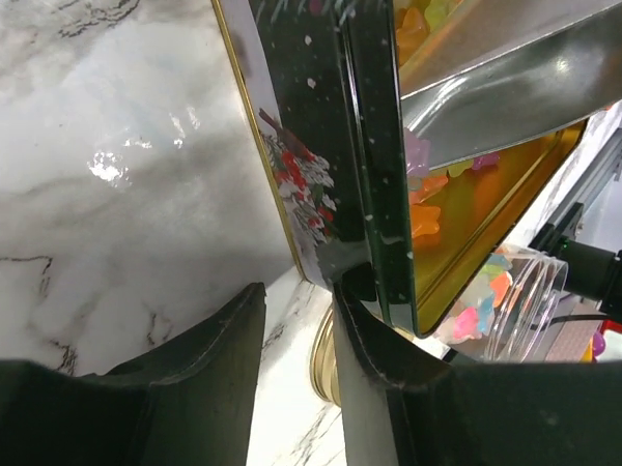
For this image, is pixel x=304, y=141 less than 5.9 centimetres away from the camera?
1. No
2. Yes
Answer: 1
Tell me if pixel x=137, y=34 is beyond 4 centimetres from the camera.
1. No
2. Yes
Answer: 2
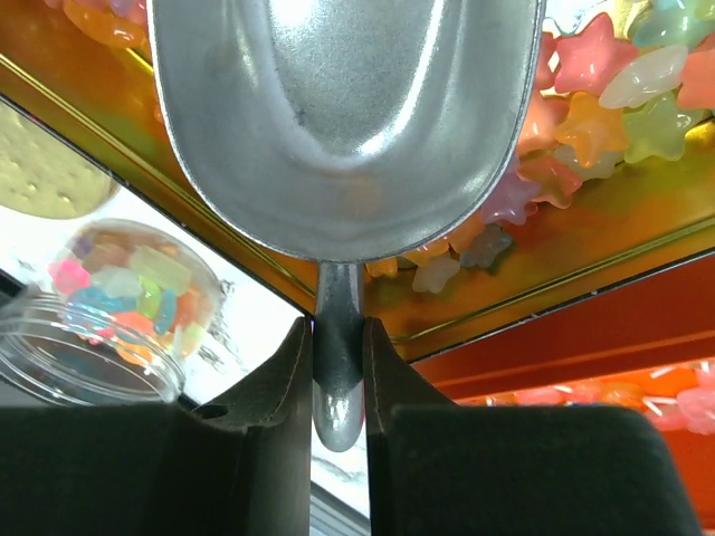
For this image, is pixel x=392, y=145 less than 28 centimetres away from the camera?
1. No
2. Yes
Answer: 2
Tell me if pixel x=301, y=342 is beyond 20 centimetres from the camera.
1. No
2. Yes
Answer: 1
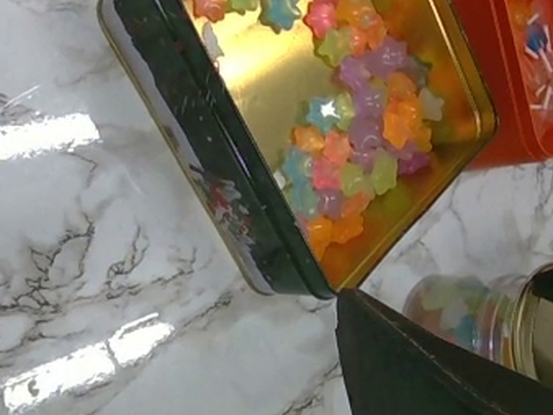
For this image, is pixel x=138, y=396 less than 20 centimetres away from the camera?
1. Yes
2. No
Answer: 2
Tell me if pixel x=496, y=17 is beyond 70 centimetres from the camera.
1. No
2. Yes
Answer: 1
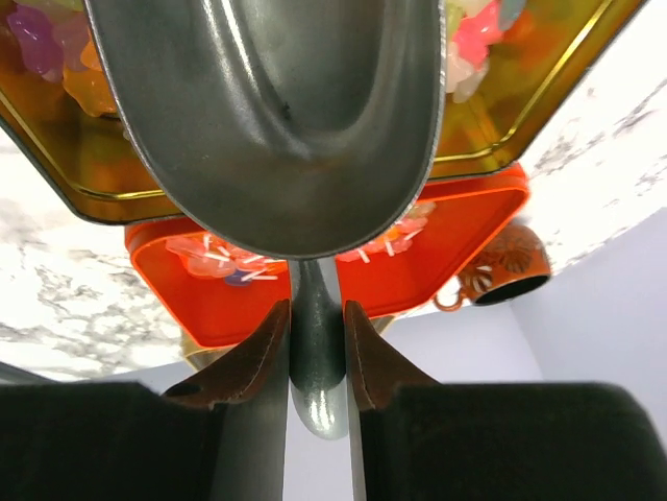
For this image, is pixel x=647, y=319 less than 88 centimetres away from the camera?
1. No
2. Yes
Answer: 2
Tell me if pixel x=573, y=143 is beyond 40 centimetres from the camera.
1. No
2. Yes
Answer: 1
